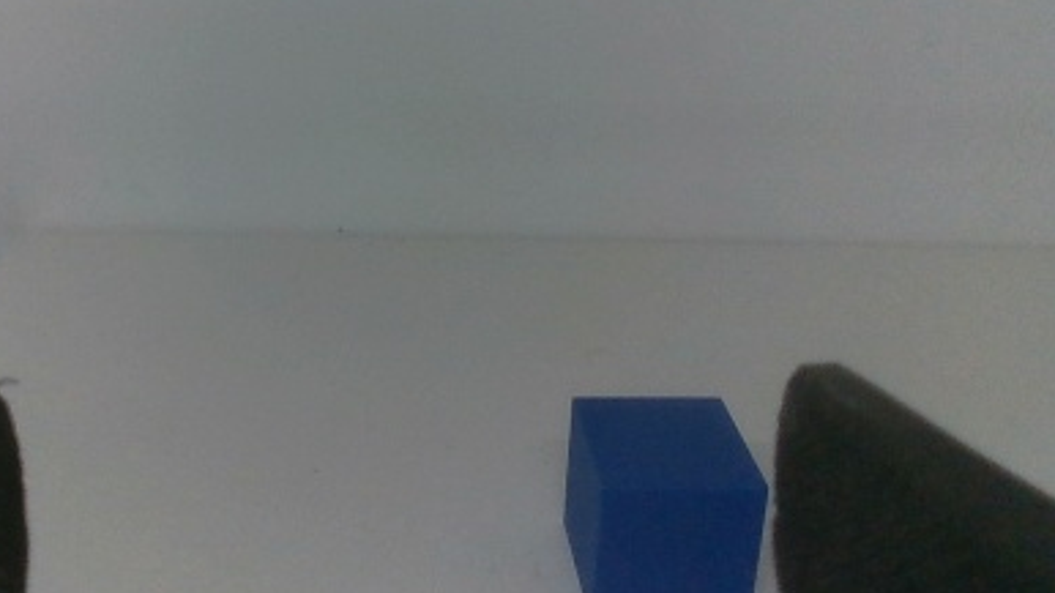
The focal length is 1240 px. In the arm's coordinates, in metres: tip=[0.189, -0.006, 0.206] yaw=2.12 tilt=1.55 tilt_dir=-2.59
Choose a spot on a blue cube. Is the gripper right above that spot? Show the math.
Blue cube: at (665, 506)
Spot straight below the gripper: below the picture
Gap right in the picture: about 0.093 m
Gap up in the picture: about 0.202 m
Picture right, in the arm's axes = (cos(yaw), sin(yaw)) = (cos(2.12), sin(2.12)) = (-0.522, 0.853)
Picture up, in the arm's axes = (-sin(yaw), cos(yaw)) = (-0.853, -0.522)
Move = gap right * picture right + gap up * picture up = 0.093 * (-0.522, 0.853) + 0.202 * (-0.853, -0.522) = (-0.221, -0.026) m
New position = tip + move = (0.189, -0.006) + (-0.221, -0.026) = (-0.032, -0.032) m
Length of the move = sqrt((-0.221)^2 + (-0.026)^2) = 0.223 m
Lined up (within 0.02 m)? 0.223 >= 0.02, so no
